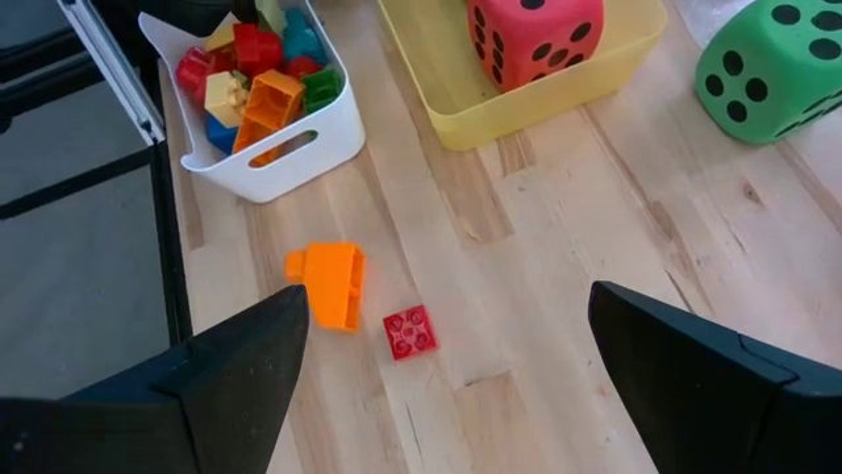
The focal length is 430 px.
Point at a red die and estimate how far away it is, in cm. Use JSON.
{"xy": [533, 34], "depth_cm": 30.3}
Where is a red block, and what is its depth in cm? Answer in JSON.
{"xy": [258, 48], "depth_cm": 36.6}
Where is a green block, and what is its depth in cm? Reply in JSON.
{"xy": [770, 61], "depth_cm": 27.1}
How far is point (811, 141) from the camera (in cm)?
32.1
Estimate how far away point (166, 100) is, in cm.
43.5
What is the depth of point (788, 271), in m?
0.294
